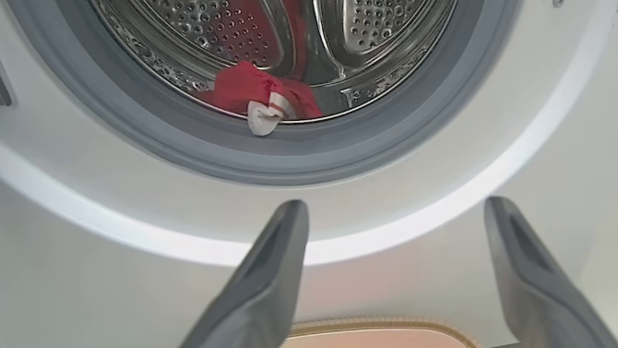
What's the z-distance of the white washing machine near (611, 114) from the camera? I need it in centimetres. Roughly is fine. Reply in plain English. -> Around 33 cm.
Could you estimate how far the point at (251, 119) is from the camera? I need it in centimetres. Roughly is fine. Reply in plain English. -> The point at (251, 119) sits about 34 cm away.
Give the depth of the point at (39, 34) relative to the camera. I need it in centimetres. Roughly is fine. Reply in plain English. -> Somewhere near 30 cm.
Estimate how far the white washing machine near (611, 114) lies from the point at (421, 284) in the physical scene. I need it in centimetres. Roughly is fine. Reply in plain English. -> roughly 24 cm
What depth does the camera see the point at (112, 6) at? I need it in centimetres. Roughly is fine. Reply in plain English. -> 34 cm from the camera.
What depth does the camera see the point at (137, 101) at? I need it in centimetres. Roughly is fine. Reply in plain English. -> About 33 cm from the camera.
